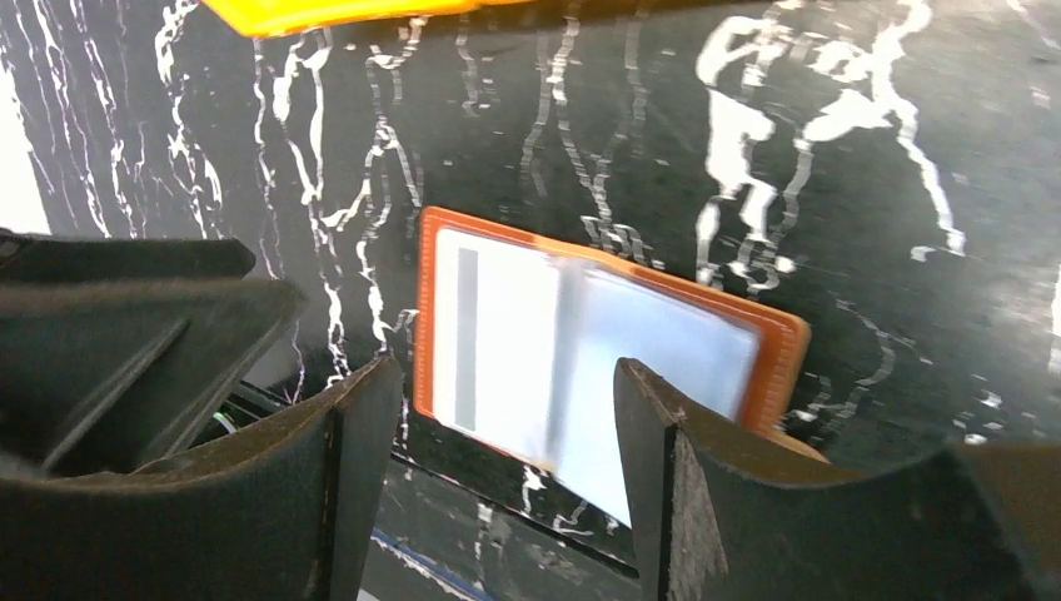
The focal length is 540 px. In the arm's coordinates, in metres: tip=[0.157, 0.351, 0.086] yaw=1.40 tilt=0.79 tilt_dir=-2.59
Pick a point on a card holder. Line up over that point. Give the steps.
Card holder: pixel (539, 307)
Going straight down, the gripper lands at: (597, 313)
Offset right in the image ~ -0.025 m
Offset up in the image ~ -0.003 m
Image right, in the arm's axes = (cos(yaw), sin(yaw)) = (cos(1.40), sin(1.40)) = (0.170, 0.985)
Image up, in the arm's axes = (-sin(yaw), cos(yaw)) = (-0.985, 0.170)
Move = offset right * image right + offset up * image up = -0.025 * (0.170, 0.985) + (-0.003) * (-0.985, 0.170) = (-0.001, -0.025) m
New position = tip + move = (0.157, 0.351) + (-0.001, -0.025) = (0.156, 0.326) m
Length of the move = sqrt((-0.001)**2 + (-0.025)**2) = 0.025 m
Lined up before the move (within 0.02 m)? 0.025 >= 0.02, so no
